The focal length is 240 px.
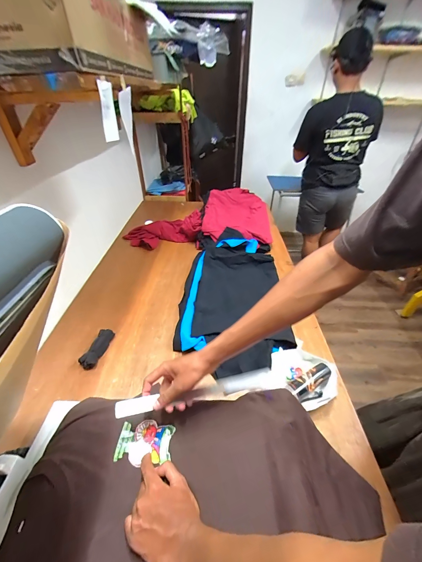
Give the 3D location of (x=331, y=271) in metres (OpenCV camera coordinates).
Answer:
(0.185, -0.015, 0.376)

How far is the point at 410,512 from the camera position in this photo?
0.438 metres

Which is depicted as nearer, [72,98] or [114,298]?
[72,98]

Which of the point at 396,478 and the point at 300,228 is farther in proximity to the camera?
the point at 300,228

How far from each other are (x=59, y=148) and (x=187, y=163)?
139.0cm

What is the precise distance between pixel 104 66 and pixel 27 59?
154mm

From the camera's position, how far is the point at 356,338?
71.58 inches

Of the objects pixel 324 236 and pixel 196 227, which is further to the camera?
pixel 324 236

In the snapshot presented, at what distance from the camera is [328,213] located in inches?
78.75

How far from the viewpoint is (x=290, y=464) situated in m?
0.468

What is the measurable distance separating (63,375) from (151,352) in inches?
9.67

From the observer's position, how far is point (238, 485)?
425 mm

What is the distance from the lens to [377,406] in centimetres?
64.0

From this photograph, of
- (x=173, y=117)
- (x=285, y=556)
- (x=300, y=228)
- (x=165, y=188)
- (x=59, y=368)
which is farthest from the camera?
(x=300, y=228)

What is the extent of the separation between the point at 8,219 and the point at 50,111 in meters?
0.572

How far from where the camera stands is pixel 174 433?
1.579 feet

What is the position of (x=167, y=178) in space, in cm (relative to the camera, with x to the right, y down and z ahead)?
(-36.0, -85.6, 204.2)

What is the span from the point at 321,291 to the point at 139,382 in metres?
0.544

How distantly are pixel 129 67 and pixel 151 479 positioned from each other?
0.928 meters

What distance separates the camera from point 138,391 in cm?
65.9

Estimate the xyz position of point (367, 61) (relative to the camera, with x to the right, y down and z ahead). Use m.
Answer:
(0.931, -1.312, 1.458)

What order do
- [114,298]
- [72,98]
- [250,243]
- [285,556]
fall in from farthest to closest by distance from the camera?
[250,243] > [114,298] > [72,98] > [285,556]

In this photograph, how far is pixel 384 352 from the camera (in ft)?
5.596
